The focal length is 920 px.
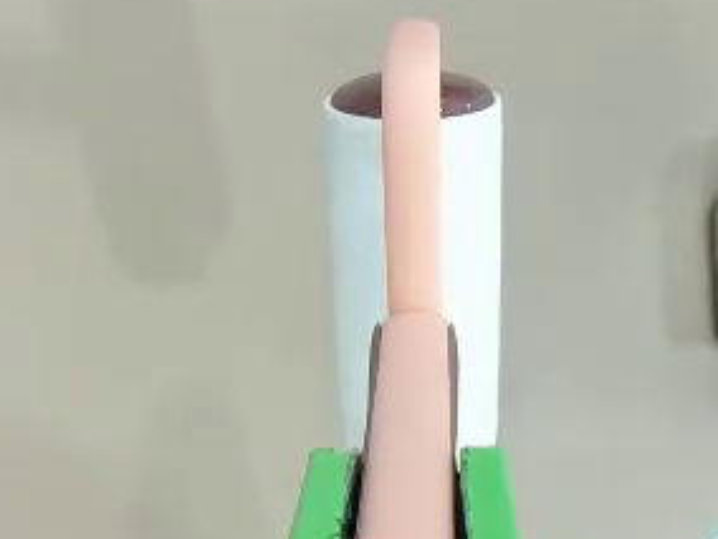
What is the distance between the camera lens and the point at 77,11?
331 mm

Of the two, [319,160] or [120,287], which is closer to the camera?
[120,287]

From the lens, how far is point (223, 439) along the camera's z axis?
37.8 cm

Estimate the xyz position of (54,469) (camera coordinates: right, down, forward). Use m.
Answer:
(-0.117, 0.077, 0.335)

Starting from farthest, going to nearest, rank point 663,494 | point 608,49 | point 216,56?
point 663,494 > point 608,49 > point 216,56

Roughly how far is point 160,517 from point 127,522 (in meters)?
0.01

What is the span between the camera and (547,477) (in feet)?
1.63

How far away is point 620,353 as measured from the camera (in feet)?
1.73

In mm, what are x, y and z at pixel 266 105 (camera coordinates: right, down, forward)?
(-39, -69, 382)

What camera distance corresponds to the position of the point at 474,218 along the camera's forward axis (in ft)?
0.67

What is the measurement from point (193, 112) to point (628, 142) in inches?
10.93

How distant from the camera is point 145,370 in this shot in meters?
0.36

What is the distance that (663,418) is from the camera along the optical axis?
557 mm

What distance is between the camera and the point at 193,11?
360 millimetres

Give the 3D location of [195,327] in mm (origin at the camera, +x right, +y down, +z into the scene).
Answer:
(-66, 24, 368)

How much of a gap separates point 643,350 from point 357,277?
382mm

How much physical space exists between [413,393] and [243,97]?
0.25 m

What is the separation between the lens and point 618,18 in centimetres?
51.5

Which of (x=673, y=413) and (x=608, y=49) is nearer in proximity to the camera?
(x=608, y=49)

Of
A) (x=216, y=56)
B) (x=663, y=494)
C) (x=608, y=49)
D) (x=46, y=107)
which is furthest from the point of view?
(x=663, y=494)

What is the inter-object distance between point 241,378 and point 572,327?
20.7cm

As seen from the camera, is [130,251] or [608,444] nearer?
[130,251]

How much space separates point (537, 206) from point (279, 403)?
0.592 feet
